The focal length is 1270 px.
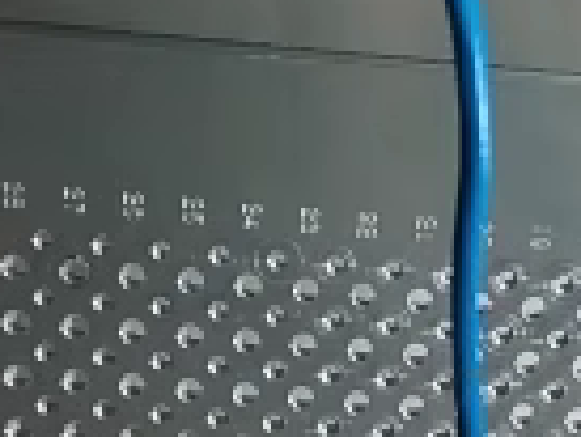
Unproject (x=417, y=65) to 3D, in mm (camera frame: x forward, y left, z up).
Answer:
(430, -42, 50)

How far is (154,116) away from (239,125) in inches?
1.11

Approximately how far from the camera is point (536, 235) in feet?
1.43

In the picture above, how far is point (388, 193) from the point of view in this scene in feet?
1.44

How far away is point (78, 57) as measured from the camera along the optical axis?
0.45 meters

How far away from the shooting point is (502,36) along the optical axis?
0.42 m

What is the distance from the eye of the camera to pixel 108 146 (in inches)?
17.75

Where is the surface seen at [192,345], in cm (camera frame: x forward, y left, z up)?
(46.0, 3.4, -4.5)

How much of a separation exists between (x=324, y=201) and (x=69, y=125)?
8.7cm

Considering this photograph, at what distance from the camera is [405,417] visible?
1.490 feet

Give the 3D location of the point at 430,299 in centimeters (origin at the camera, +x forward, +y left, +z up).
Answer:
(44.7, -4.8, -2.8)

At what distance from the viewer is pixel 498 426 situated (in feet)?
1.48

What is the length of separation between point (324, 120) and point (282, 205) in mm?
33

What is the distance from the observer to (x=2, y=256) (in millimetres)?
464

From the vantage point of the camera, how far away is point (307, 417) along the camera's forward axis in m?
0.46

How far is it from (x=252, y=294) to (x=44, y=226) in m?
0.07

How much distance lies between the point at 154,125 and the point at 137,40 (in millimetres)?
28

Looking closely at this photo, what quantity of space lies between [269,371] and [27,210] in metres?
0.10
